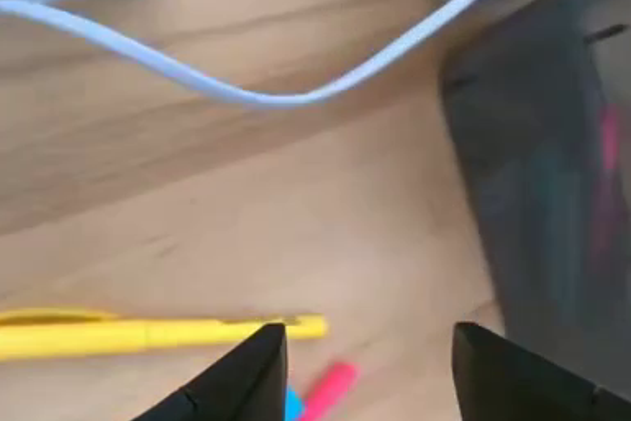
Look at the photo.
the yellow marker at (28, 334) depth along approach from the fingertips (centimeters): 5.9
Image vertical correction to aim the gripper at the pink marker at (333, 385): down
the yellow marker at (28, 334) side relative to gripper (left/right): left
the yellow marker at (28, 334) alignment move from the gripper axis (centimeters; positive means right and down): (-10.9, 2.8)
